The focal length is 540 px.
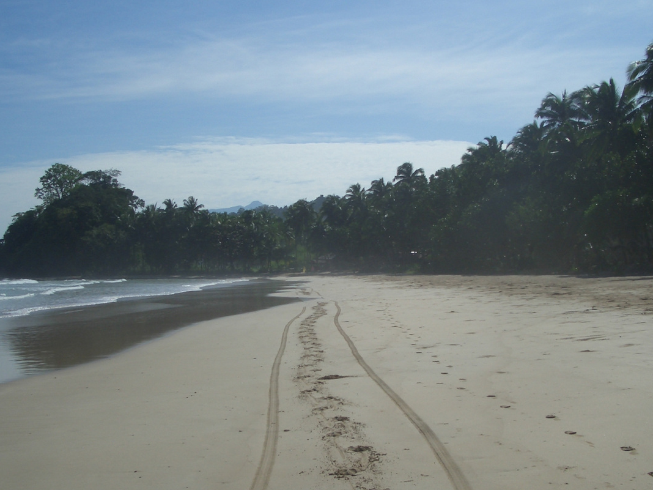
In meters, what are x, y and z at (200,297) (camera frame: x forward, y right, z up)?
(26.81, -6.32, -2.65)

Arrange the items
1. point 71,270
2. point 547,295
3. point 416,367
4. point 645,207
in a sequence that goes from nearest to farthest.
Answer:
point 416,367 → point 547,295 → point 645,207 → point 71,270

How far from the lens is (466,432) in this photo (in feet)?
14.2

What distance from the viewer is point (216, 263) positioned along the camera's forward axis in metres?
74.4

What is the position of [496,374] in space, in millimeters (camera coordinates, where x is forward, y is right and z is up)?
(6200, 1972, -1499)

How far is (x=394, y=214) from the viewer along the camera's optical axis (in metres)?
55.3

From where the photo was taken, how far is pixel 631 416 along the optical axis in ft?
14.4

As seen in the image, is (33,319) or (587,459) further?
(33,319)

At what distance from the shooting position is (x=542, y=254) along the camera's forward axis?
1345 inches

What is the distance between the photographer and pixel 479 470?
11.7 feet

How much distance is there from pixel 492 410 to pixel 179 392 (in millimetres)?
3621

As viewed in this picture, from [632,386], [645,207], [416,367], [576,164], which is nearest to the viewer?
[632,386]

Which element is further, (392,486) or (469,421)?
(469,421)

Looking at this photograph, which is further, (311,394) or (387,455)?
(311,394)

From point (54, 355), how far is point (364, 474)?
8.24 metres

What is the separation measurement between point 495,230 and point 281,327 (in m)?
30.5

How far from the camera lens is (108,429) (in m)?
5.03

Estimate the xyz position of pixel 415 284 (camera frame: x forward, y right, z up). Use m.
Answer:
(28.69, 4.73, -2.11)

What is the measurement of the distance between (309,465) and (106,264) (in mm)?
79793

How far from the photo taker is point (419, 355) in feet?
25.0

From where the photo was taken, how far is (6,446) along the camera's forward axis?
4.71 meters

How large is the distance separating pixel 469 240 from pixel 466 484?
39649 millimetres

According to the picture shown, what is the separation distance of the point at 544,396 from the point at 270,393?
2.91m
